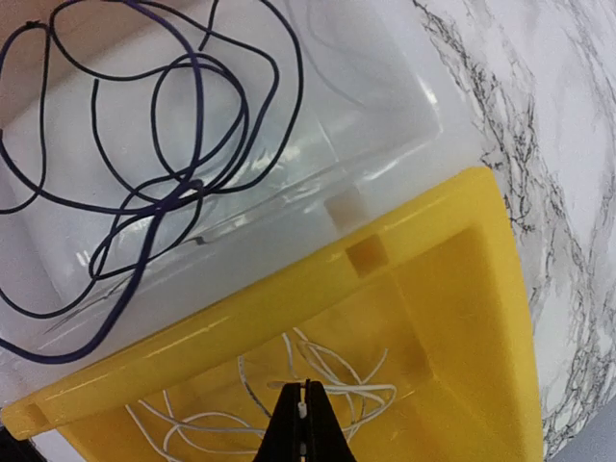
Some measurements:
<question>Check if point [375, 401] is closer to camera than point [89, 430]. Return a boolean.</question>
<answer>False</answer>
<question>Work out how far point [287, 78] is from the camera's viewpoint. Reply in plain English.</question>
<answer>I'd say 0.131 meters.</answer>
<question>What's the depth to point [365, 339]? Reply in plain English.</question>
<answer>0.144 meters or so.</answer>
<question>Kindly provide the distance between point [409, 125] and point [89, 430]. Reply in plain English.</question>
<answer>Best guess: 0.193 meters.</answer>
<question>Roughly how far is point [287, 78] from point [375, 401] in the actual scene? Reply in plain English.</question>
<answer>roughly 0.153 meters</answer>
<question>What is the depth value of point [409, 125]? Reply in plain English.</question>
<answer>It's 0.142 meters away.</answer>
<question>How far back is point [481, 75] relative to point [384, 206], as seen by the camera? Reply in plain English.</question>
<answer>Close to 0.082 meters.</answer>
